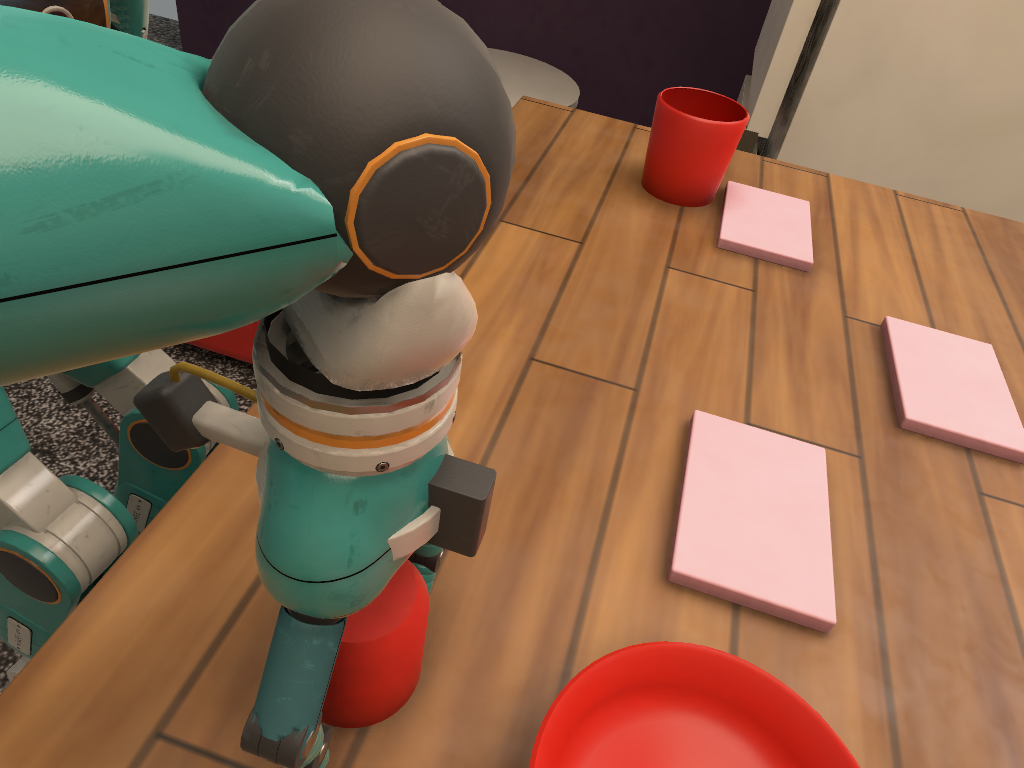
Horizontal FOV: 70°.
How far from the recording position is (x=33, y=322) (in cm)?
12.6

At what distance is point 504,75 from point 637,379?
190.9 cm

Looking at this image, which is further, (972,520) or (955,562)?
(972,520)

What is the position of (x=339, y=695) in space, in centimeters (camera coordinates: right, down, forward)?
(-7.1, 12.8, 30.3)

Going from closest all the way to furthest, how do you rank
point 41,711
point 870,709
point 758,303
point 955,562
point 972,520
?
1. point 41,711
2. point 870,709
3. point 955,562
4. point 972,520
5. point 758,303

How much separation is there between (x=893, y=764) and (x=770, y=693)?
0.09 meters

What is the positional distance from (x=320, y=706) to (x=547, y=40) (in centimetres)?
248.1

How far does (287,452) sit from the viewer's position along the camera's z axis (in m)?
0.21

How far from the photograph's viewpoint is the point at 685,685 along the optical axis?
13.06 inches

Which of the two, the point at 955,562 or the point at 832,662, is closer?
the point at 832,662

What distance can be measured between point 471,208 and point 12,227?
0.270 ft

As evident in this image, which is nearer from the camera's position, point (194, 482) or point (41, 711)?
point (41, 711)

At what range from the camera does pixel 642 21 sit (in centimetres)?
228.4

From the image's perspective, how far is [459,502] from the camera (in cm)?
23.4

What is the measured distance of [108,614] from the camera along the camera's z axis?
1.133ft

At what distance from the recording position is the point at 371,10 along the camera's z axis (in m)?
0.14

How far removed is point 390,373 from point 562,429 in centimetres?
31.4

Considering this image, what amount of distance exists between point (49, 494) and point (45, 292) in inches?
29.12

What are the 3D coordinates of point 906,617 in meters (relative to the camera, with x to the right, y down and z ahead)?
(0.221, 0.131, 0.412)

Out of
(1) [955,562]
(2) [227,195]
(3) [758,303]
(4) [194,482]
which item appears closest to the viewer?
(2) [227,195]

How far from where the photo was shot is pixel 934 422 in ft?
1.74

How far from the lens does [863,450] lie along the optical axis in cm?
51.4

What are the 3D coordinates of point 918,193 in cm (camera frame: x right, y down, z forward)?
(86.3, -40.4, 155.9)
